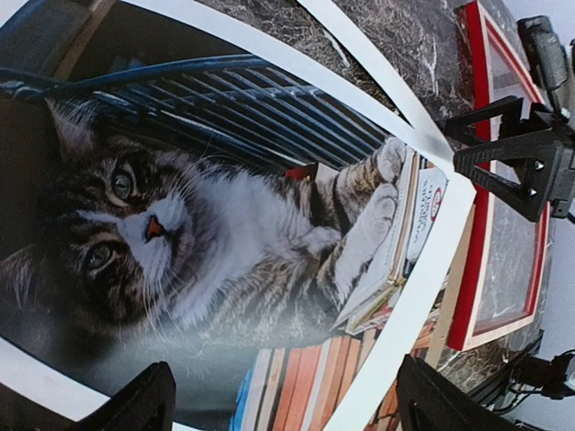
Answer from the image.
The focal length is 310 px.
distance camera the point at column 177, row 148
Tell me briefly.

Looks like 13.8cm.

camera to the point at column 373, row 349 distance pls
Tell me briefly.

It's about 20.8cm away.

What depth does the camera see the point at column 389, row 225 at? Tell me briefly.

Depth: 20.8cm.

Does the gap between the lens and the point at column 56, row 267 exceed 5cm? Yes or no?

yes

